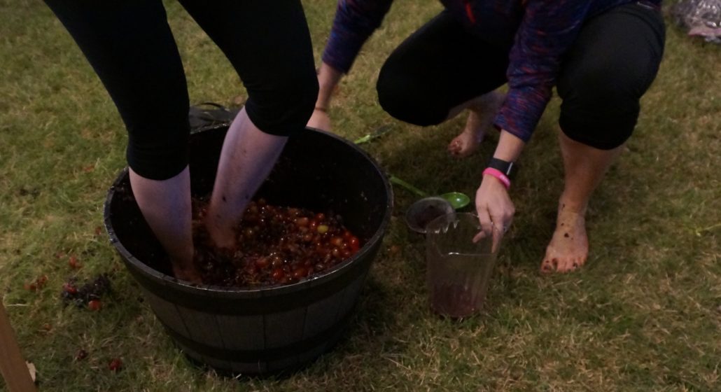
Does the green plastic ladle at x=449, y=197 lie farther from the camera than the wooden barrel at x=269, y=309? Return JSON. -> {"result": true}
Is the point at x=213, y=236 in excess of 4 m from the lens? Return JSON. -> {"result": false}
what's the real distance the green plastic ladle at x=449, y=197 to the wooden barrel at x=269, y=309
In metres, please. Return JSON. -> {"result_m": 0.69}
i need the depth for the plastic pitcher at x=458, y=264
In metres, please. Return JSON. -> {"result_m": 1.91}
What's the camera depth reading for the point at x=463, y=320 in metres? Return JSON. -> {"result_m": 1.97}
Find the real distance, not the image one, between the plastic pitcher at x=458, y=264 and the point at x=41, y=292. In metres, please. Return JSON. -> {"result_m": 0.82}
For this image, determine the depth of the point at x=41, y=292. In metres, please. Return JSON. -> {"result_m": 2.01}
